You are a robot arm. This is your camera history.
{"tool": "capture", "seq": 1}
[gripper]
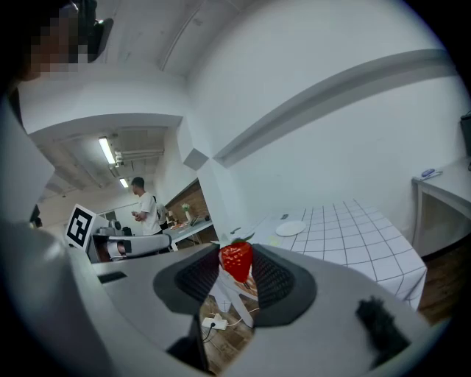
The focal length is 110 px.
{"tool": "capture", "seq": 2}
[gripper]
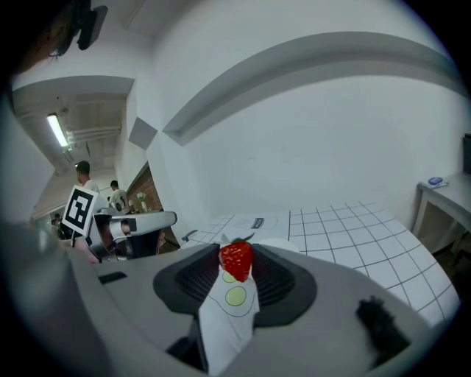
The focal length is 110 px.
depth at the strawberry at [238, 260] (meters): 0.096
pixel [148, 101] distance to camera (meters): 0.619
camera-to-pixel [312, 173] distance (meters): 0.472
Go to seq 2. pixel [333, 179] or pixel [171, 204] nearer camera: pixel [333, 179]
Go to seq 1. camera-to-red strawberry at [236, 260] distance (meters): 0.100
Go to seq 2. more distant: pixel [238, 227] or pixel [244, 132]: pixel [244, 132]
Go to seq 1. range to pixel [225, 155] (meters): 1.244
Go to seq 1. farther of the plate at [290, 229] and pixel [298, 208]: pixel [298, 208]
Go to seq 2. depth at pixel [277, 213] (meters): 0.492
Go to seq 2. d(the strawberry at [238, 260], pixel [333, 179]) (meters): 0.573
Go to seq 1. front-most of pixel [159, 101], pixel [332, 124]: pixel [332, 124]
